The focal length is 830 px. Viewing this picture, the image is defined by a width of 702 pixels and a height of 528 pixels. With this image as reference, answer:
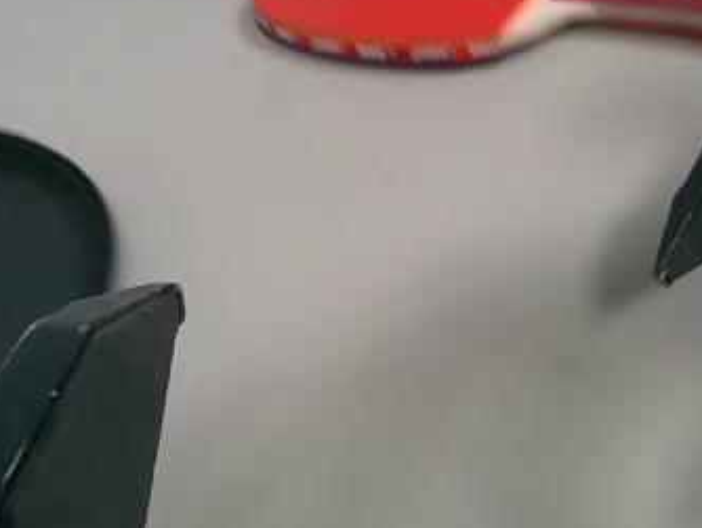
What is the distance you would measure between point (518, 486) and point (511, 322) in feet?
0.174

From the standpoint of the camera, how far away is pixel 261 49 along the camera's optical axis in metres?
0.366

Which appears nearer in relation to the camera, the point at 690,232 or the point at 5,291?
the point at 690,232

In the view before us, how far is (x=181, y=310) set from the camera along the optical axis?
0.353 ft

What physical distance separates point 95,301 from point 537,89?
10.37 inches

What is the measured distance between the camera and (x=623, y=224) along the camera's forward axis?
0.258m

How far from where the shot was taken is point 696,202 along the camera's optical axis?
0.185m

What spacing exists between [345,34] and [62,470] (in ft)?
0.995

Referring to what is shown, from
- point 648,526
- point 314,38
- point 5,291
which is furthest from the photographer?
point 314,38

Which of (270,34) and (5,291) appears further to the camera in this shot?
(270,34)

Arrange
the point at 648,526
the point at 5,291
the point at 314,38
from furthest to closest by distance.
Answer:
the point at 314,38, the point at 5,291, the point at 648,526

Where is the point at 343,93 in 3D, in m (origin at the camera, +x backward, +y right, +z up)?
(-0.331, -0.003, 0.068)

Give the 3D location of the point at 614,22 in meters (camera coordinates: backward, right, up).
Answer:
(-0.353, 0.115, 0.106)

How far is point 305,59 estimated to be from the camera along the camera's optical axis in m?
0.355

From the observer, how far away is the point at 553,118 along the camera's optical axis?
1.007 feet

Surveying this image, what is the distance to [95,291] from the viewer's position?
0.804 ft

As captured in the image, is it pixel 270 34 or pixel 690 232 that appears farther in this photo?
pixel 270 34

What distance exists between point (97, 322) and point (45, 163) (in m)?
0.230

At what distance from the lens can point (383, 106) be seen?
0.322 m

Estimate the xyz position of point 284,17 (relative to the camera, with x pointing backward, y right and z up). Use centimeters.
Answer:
(-36.8, -2.9, 11.0)

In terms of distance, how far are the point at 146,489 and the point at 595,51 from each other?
30.4 centimetres

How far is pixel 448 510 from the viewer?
18.9 cm
